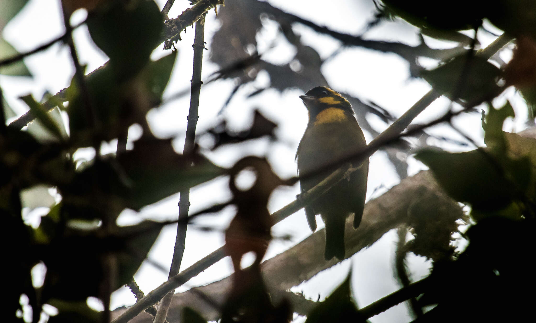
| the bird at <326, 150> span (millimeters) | 138 |
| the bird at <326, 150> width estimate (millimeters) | 57 |
